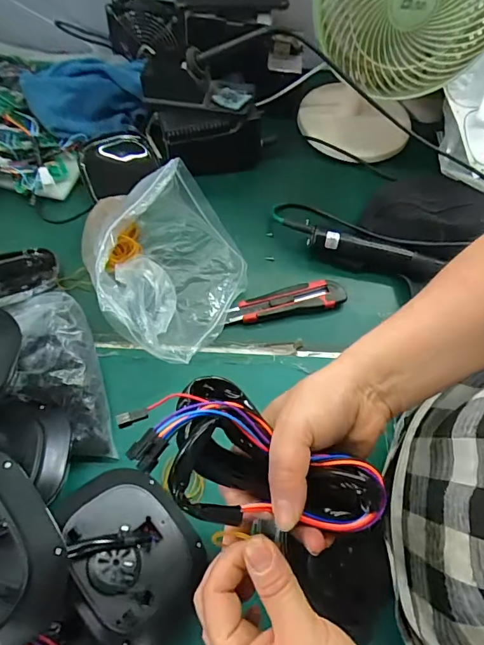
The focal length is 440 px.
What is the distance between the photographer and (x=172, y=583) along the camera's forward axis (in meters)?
0.369

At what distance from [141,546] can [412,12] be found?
650 mm

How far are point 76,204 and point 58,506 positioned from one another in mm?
429

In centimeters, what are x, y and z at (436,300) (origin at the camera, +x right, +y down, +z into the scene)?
(13.2, -1.5, 30.0)

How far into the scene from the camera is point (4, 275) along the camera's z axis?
0.667 m

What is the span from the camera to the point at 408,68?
22.95 inches

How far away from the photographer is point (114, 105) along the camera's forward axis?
682 millimetres

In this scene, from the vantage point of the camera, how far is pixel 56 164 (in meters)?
0.664

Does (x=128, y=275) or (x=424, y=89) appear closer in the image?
(x=128, y=275)

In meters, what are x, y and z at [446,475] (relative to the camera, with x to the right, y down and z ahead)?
(0.139, 0.104, 0.299)

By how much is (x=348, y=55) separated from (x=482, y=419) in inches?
21.51

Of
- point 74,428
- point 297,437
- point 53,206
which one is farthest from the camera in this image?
point 53,206

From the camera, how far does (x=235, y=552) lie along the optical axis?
0.815 ft

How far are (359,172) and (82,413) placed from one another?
0.553m

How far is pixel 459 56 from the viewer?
0.565 meters

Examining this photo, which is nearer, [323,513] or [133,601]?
[323,513]

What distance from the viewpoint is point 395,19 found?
53.5 cm

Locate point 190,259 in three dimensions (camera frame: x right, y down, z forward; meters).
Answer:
(-0.069, -0.086, 0.597)

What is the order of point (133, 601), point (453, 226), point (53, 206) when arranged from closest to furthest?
point (133, 601) < point (453, 226) < point (53, 206)

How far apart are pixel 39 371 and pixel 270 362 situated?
0.251m

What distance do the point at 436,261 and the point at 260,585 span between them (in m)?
0.485

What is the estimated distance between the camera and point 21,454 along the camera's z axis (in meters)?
0.412
